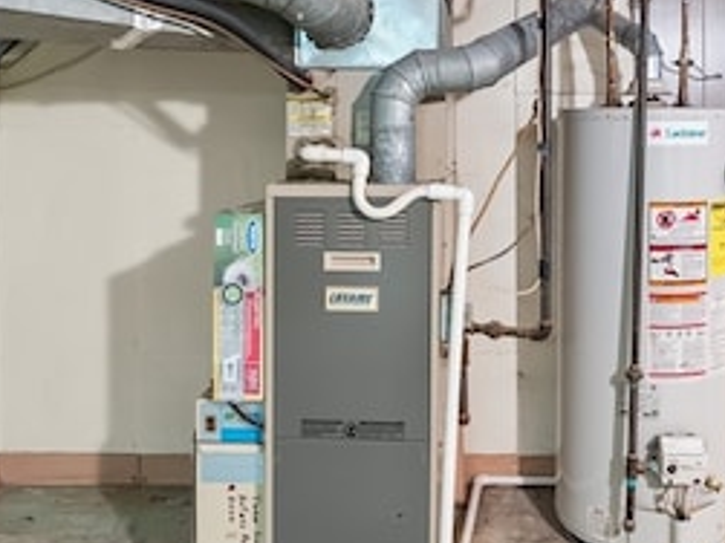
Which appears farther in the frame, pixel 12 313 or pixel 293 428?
pixel 12 313

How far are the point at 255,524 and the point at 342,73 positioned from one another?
1.24 meters

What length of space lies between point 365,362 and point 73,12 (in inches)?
48.4

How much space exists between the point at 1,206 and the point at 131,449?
3.47 feet

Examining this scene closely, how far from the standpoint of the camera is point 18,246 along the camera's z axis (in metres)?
3.31

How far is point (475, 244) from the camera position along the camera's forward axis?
3.07 meters

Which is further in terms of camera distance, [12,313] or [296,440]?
[12,313]

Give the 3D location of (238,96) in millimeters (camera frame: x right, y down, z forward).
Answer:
(-462, -682, 3094)

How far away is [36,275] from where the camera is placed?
3.32 meters

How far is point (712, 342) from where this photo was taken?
2.49 metres

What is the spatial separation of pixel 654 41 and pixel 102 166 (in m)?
2.12

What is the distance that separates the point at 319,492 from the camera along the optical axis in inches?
87.7

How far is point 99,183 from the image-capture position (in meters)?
3.22

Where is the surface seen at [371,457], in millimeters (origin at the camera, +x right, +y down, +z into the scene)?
(40, 464, 2191)

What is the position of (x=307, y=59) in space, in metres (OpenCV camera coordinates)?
(-0.15, -0.61, 2.27)

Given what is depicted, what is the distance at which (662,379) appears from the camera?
2479 mm

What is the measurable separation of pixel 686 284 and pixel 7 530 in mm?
2413

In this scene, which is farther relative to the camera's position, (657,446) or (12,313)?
(12,313)

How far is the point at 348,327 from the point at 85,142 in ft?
5.24

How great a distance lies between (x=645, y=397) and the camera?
2.49 meters

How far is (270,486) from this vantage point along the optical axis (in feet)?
7.33
